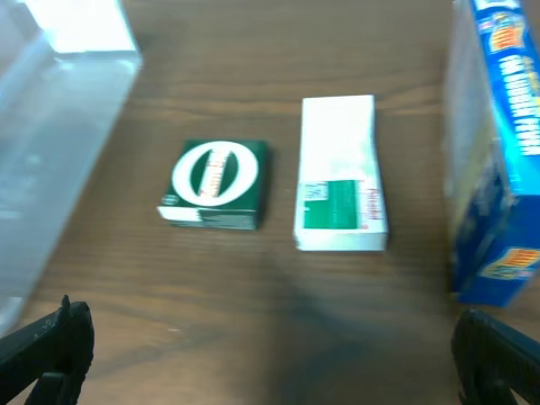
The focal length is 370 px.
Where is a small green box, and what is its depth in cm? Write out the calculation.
Position in the image: (214, 195)
Edge pixels: (170, 181), (263, 186)
Span in the image = sqrt((263 - 170)^2 + (186 - 181)^2) = 93 px
Physical span ≈ 6.4 cm
Distance from the camera = focal length * physical span / span in the image = 370 * 6.4 / 93 = 25.5 cm
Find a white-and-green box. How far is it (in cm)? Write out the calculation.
Position in the image: (341, 224)
Edge pixels: (299, 173), (378, 173)
Span in the image = 378 - 299 = 79 px
Physical span ≈ 4.9 cm
Distance from the camera = focal length * physical span / span in the image = 370 * 4.9 / 79 = 22.9 cm
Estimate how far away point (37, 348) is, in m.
0.075
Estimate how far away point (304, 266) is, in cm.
22.6
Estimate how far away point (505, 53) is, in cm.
16.5
